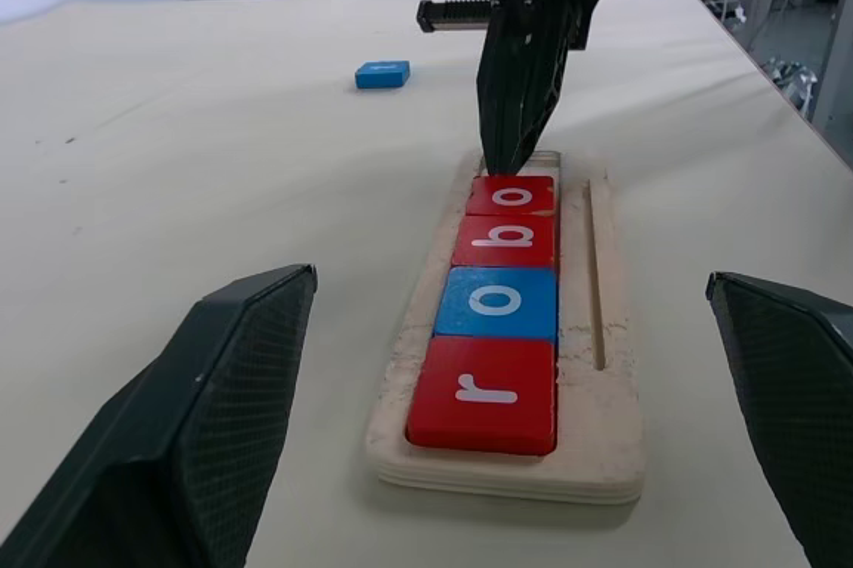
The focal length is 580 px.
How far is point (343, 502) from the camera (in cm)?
12.6
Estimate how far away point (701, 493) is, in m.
0.12
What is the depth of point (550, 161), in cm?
22.2
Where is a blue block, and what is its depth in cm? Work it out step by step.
Location: (507, 302)
Edges: (442, 301), (555, 305)
Size in the image = √((555 − 442)² + (305 − 301)²) = 113 px
True size ≈ 3.0 cm
Distance = focal length × true size ÷ size in the image = 580 × 3.0 ÷ 113 = 15.4 cm
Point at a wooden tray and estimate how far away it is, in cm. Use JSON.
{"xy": [596, 463], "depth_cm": 11.6}
